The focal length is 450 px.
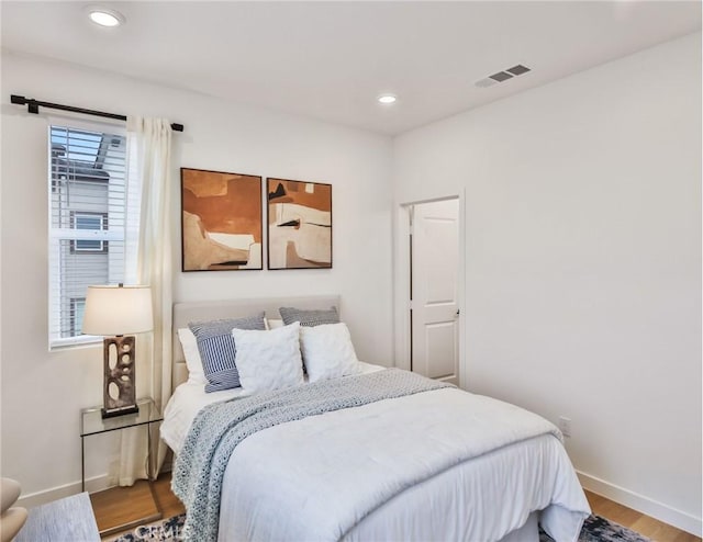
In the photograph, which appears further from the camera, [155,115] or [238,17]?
[155,115]

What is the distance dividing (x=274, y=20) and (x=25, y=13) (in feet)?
3.96

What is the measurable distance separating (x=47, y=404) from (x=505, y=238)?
3232 millimetres

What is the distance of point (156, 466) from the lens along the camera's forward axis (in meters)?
2.93

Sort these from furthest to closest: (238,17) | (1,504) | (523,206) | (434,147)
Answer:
(434,147) > (523,206) > (238,17) > (1,504)

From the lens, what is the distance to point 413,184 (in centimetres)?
411

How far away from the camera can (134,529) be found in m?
2.43

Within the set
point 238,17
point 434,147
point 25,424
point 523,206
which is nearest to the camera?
point 238,17

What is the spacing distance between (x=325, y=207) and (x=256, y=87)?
1.15 m

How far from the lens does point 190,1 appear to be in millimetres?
2070

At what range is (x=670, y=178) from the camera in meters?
2.46

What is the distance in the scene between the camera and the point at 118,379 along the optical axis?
273 centimetres

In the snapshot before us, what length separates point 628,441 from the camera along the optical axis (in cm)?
266

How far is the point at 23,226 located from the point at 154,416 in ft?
4.47

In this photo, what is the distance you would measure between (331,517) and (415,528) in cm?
35

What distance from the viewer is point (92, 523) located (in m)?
1.84

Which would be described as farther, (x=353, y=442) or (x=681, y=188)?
(x=681, y=188)

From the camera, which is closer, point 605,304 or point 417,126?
point 605,304

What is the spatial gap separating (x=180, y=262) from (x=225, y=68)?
1333mm

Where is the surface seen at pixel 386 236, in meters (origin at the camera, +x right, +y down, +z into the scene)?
(0.33, -0.33, 4.28)

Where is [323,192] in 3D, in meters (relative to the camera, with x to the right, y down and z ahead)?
(-0.24, -0.68, 3.85)

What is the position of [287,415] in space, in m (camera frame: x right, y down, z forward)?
(-0.31, 0.70, 2.16)

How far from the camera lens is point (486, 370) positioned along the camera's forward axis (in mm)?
3508
